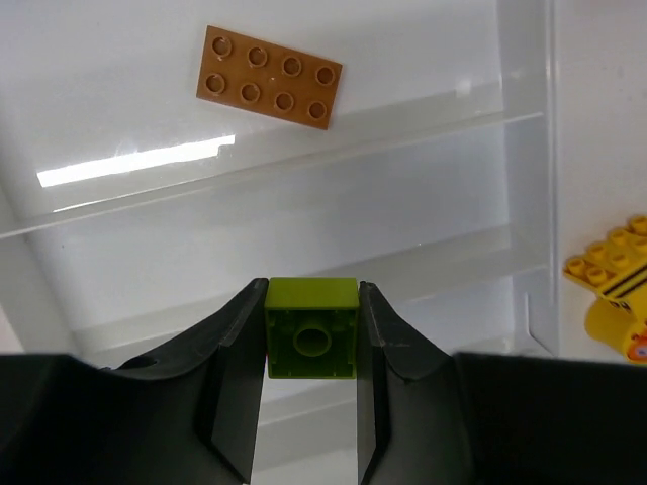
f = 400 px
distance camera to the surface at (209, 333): 9.3 cm
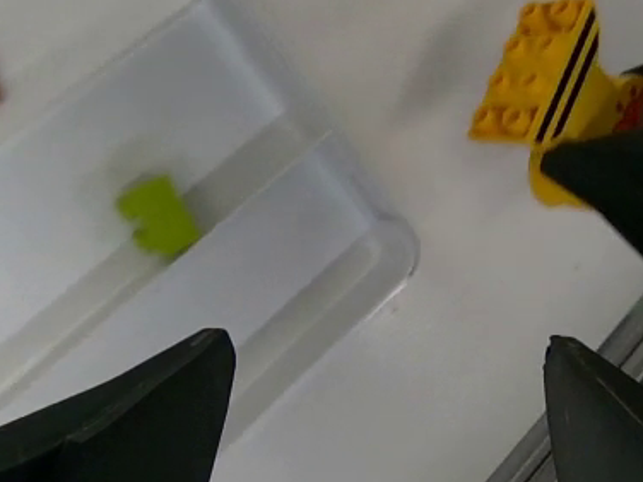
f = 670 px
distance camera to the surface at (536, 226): 42.1 cm
